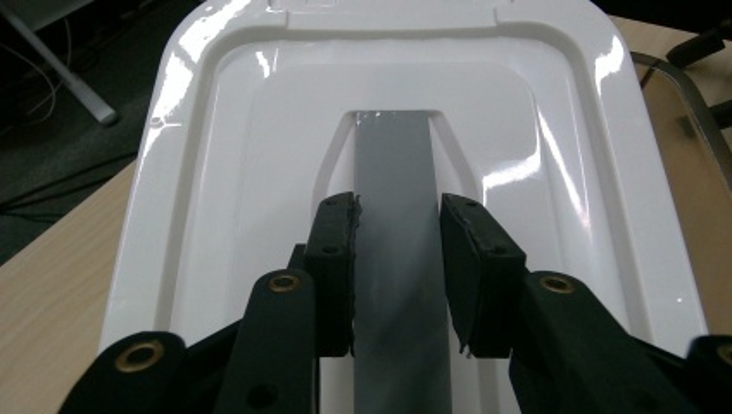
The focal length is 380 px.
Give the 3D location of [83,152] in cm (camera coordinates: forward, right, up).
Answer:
(139.4, -105.5, 20.1)

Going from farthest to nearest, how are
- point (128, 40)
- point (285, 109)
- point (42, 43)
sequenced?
point (128, 40) > point (42, 43) > point (285, 109)

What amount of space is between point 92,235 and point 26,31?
1576 mm

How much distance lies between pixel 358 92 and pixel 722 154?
1.133ft

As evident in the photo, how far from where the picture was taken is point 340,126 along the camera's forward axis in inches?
5.35

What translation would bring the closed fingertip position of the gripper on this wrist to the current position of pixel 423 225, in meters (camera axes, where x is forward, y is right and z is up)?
(-0.015, 0.005, 0.002)

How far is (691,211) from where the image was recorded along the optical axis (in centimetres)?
29.7

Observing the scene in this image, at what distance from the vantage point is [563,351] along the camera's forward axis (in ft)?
0.177

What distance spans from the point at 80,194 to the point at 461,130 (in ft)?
5.059

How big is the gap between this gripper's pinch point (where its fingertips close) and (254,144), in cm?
6.2

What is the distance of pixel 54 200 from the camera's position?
128.3 cm

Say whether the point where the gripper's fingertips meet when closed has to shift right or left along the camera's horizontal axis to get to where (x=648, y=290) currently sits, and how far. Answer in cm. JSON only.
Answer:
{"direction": "right", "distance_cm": 6.1}

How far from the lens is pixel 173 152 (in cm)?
11.9

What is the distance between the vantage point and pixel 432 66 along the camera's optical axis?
15.4cm

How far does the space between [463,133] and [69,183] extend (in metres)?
1.608

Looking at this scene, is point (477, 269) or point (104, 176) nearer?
point (477, 269)

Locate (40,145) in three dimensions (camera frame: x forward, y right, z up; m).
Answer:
(1.447, -1.264, 0.236)

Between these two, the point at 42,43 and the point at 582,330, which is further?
the point at 42,43

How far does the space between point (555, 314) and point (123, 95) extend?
1.885 m

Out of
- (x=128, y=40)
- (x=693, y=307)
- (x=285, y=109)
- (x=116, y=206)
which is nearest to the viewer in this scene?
(x=693, y=307)

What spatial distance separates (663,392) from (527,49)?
5.71 inches

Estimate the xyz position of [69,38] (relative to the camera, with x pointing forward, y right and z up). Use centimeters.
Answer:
(165.2, -131.2, 74.7)

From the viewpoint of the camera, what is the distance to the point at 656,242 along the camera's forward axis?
99mm

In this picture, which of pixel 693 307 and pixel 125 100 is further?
pixel 125 100

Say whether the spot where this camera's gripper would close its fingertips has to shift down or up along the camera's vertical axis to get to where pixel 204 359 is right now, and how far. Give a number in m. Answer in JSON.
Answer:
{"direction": "down", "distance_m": 0.020}

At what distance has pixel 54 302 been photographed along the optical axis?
1.081 feet

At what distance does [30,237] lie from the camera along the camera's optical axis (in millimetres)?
1214
